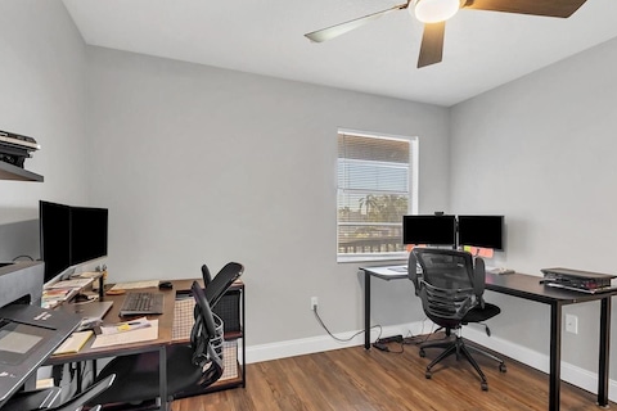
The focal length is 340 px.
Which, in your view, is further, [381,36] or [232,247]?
[232,247]

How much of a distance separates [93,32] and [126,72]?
32 cm

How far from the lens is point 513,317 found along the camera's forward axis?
2995 millimetres

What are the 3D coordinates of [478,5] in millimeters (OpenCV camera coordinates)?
(819, -951, 1623)

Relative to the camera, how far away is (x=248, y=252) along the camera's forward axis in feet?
9.92

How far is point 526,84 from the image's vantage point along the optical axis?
3.01 m

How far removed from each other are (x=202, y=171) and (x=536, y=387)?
10.5ft

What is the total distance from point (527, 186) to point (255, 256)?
255 centimetres

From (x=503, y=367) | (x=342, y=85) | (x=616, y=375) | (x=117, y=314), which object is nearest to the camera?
(x=117, y=314)

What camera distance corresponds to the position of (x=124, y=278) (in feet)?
8.83

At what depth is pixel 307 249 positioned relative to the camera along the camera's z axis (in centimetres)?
322

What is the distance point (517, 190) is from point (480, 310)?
1.21 meters

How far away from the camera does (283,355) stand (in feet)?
9.96

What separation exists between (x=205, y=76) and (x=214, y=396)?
257cm

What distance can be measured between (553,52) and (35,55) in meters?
3.40

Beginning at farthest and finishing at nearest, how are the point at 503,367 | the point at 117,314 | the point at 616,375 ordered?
the point at 503,367
the point at 616,375
the point at 117,314

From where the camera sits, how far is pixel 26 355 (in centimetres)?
64

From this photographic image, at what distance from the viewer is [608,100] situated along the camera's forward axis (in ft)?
7.93

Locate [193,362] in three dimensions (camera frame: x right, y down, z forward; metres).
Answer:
(-0.59, 0.81, 1.71)

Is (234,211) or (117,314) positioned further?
(234,211)

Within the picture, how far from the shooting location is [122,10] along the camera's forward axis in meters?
2.25

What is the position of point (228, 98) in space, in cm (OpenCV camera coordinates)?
(-69, -93, 304)

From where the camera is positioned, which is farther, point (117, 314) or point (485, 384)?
point (485, 384)
